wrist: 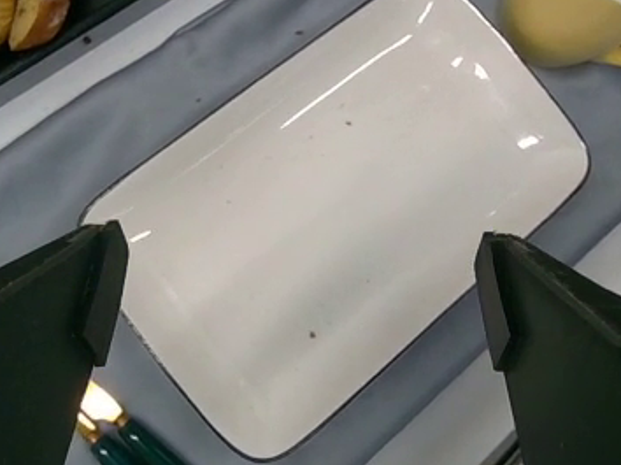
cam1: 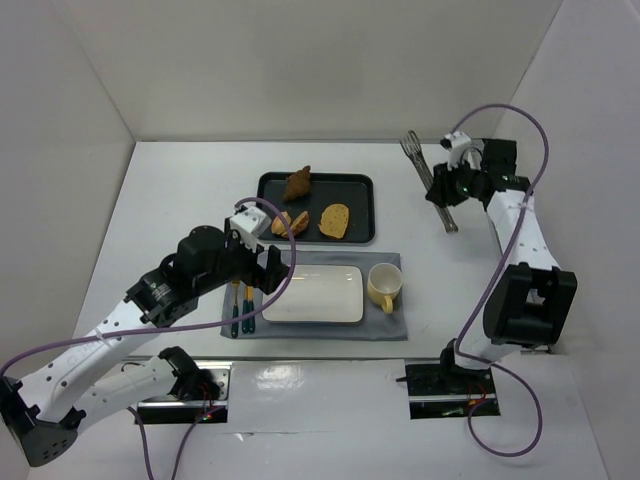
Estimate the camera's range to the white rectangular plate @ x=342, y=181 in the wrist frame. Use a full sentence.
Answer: The range from the camera to the white rectangular plate @ x=342, y=181 in the wrist frame is 14.8 inches.
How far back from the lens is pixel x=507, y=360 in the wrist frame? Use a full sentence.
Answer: Relative to the camera, pixel x=507, y=360 in the wrist frame sits at a depth of 5.4 inches.
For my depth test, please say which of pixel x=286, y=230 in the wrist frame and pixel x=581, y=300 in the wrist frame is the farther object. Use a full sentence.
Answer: Measured from the camera, the farther of pixel x=286, y=230 in the wrist frame and pixel x=581, y=300 in the wrist frame is pixel x=286, y=230 in the wrist frame.
